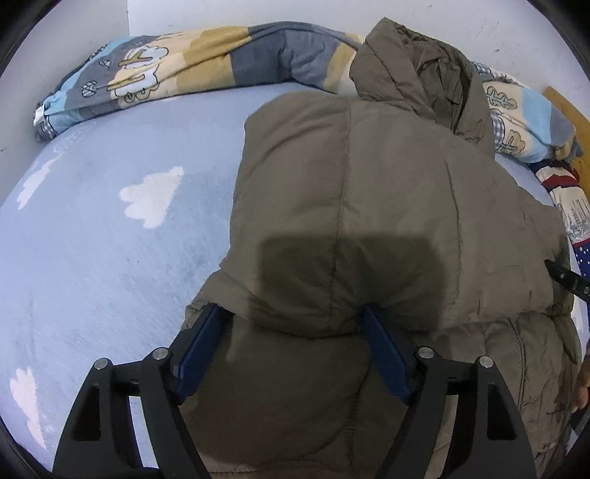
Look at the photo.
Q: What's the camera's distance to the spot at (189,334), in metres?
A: 0.081
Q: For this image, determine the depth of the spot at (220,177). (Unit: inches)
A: 8.1
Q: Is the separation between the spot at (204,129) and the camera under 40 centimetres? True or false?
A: True
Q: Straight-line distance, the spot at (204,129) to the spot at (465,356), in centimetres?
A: 35.6
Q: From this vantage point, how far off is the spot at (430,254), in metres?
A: 0.097
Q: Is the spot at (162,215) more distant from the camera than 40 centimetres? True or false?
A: False
